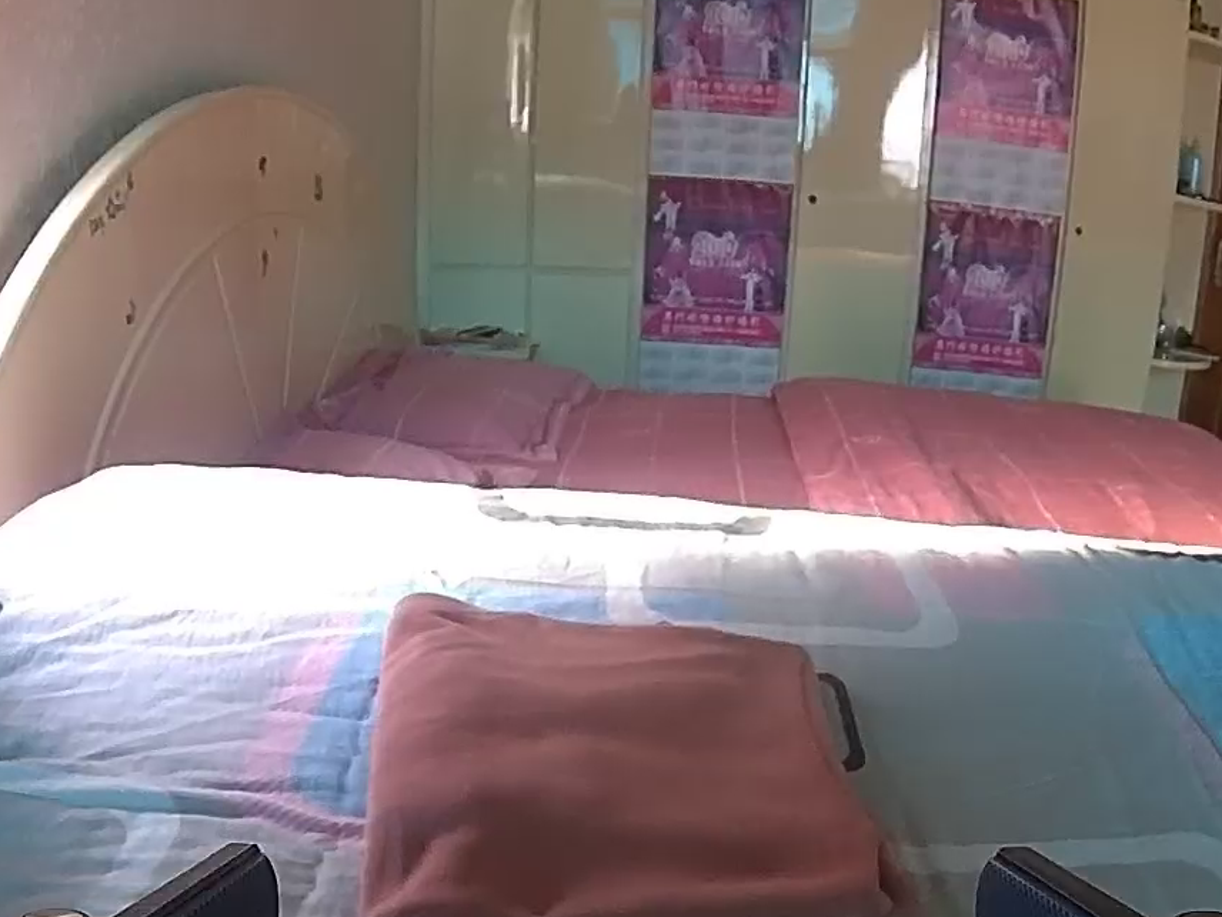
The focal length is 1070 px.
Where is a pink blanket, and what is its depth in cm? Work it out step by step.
Position in the image: (571, 786)
Edges: (369, 778), (848, 778)
Size in the image = 848 - 369 = 479 px
Actual size: about 24.2 cm
Distance from the camera = focal length * actual size / size in the image = 1070 * 24.2 / 479 = 54.1 cm
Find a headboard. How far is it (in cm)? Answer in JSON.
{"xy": [221, 264], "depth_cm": 150.7}
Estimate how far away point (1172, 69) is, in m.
2.610
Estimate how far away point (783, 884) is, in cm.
46.1
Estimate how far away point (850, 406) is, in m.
2.190
